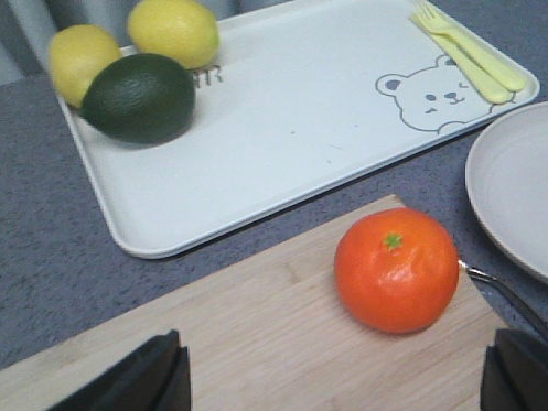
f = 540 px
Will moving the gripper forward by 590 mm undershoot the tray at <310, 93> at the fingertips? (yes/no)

No

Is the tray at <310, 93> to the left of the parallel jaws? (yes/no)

Yes

